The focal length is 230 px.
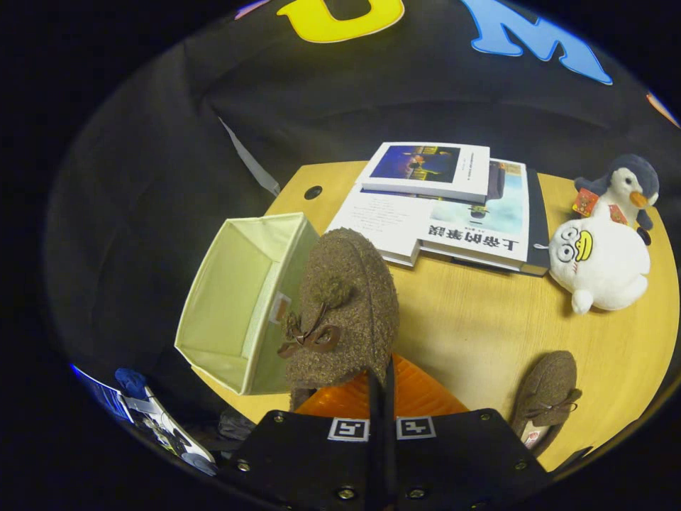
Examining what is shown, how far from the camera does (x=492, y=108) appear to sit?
1.089ft

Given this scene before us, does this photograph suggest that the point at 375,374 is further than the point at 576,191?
No

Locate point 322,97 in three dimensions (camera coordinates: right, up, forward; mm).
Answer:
(-79, 502, 506)

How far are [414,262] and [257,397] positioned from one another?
411 millimetres

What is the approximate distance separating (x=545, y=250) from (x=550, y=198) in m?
0.204

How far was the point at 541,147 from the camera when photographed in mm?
337

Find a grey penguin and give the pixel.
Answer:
(621, 188)

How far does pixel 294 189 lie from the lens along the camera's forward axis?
0.690m

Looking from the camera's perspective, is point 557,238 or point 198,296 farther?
point 198,296

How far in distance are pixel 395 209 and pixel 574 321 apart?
14.86 inches

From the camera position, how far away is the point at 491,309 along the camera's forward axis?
28.6cm

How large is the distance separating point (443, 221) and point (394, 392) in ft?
1.010

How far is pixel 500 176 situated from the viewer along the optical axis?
32.8 centimetres

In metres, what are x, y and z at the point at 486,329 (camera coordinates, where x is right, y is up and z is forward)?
(0.208, -0.125, 0.273)

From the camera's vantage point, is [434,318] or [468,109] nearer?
[434,318]

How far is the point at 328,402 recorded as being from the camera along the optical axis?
3.17 inches

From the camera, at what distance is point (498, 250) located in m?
0.265

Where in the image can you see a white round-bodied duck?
(600, 262)

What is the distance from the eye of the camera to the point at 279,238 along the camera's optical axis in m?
0.397
